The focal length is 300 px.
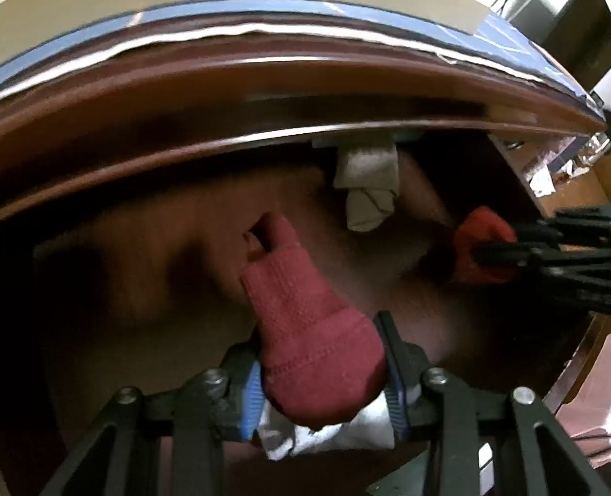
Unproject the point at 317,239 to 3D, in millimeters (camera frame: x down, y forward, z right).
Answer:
(-7, 264, 10)

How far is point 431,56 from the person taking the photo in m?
0.13

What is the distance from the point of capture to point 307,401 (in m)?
0.08

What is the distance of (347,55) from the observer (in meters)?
0.10

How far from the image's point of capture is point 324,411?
81mm

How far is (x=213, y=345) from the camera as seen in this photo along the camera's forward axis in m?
0.21

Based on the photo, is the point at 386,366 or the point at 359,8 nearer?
the point at 386,366

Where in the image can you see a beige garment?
[367,189]

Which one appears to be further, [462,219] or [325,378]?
[462,219]

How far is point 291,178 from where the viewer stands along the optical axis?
0.29 meters

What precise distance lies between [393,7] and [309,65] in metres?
0.10

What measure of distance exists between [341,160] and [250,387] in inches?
9.74

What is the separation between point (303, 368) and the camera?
0.08 metres

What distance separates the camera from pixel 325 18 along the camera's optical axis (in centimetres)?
11.0

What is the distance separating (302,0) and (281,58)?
0.06 metres

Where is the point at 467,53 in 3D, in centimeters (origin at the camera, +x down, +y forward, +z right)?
(-12.8, 14.4, 10.4)

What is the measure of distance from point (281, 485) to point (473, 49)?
0.34m

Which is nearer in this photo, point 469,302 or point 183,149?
point 183,149

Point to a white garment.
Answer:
(333, 433)
